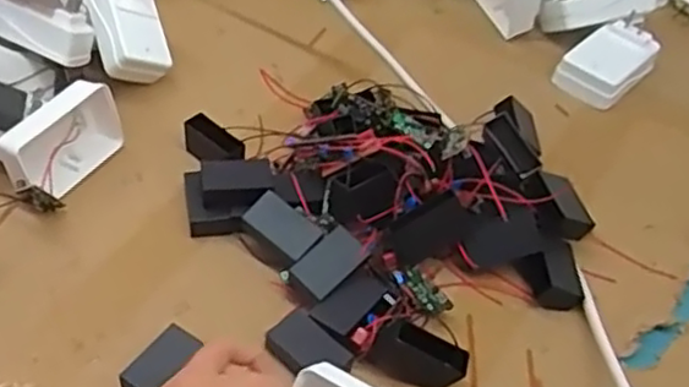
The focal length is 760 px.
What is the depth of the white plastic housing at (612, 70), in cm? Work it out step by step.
Edges: (571, 96), (643, 30)
Real span ≈ 8.4 cm
Span in the image = sqrt((643 - 571)^2 + (96 - 30)^2) = 98 px
Distance = focal length * real span / span in the image = 760 * 8.4 / 98 = 65.1 cm
